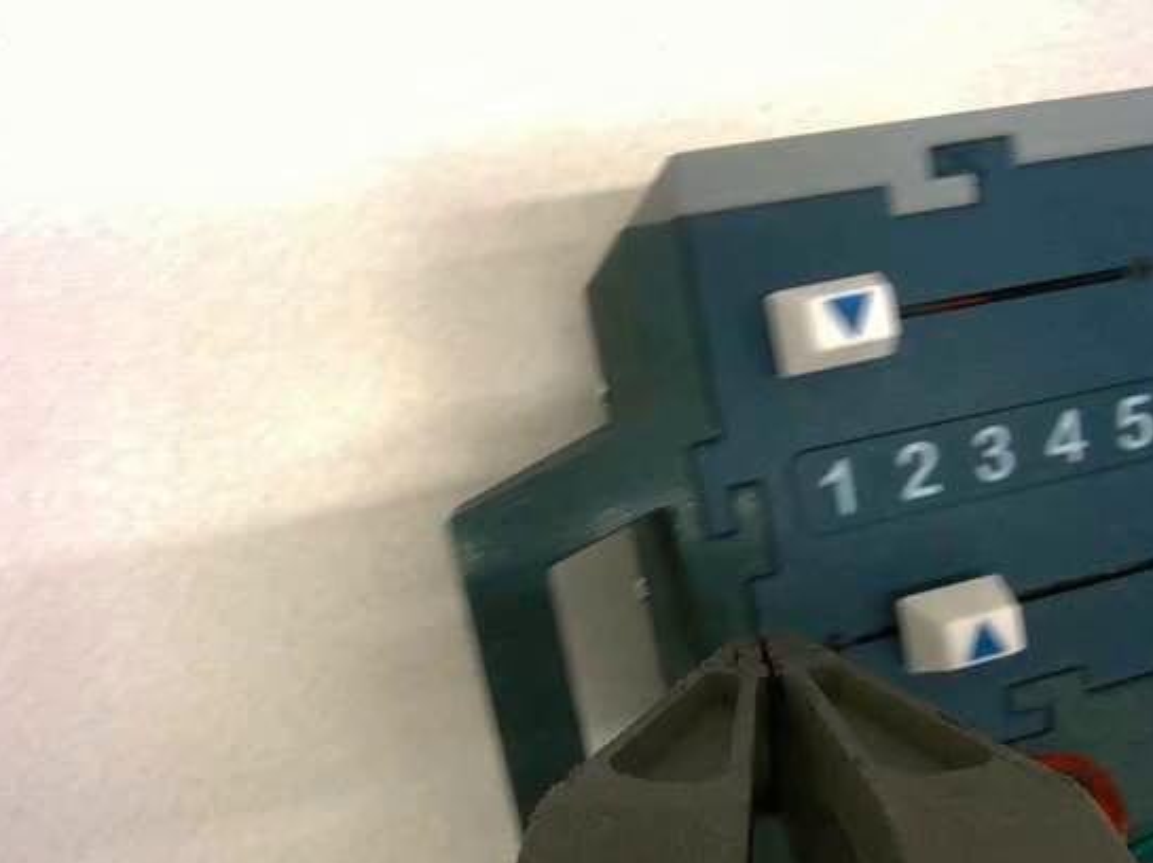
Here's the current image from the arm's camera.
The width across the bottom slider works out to 1.5 cm.
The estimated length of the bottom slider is 2.1 cm.
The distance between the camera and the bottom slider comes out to 15.5 cm.
